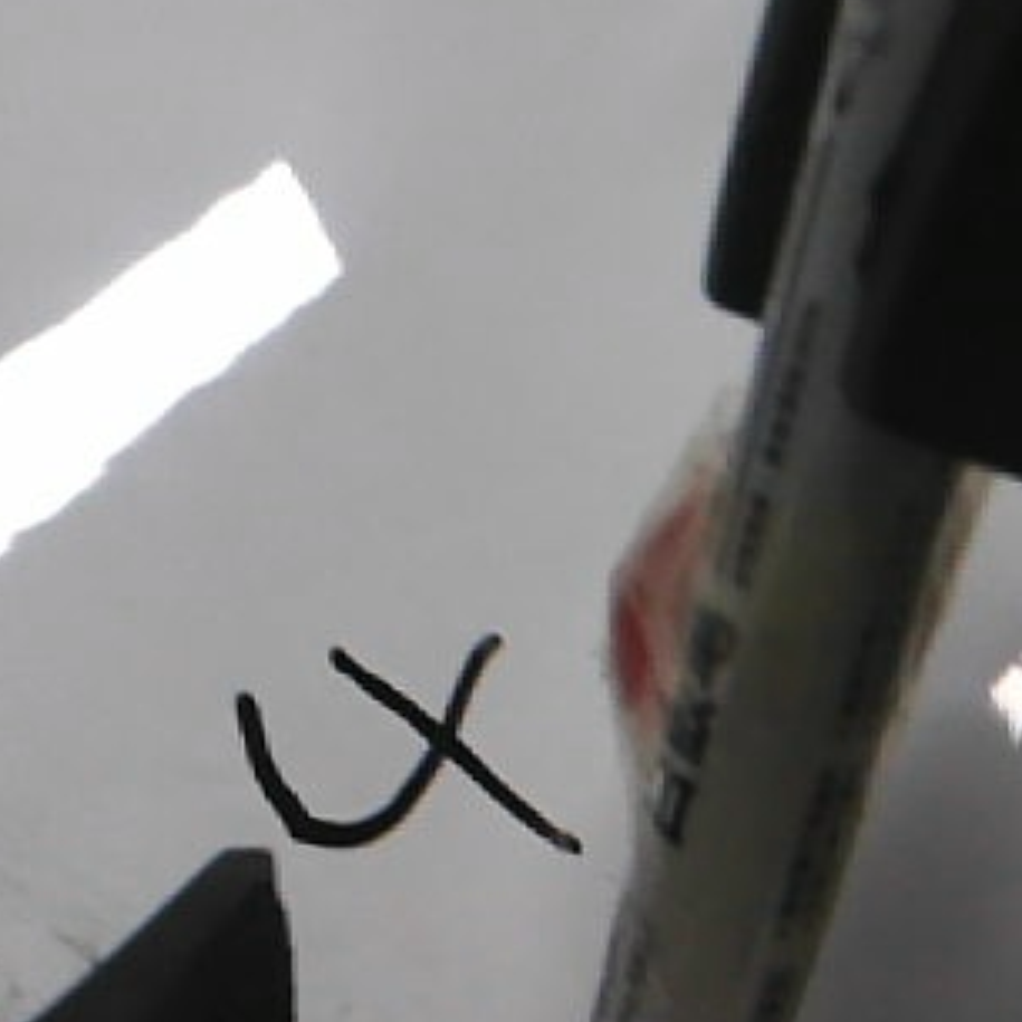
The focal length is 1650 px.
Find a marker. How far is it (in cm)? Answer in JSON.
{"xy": [825, 571], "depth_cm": 11.0}
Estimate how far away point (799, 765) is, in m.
0.12
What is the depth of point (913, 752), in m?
0.24
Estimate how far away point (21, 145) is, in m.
0.25
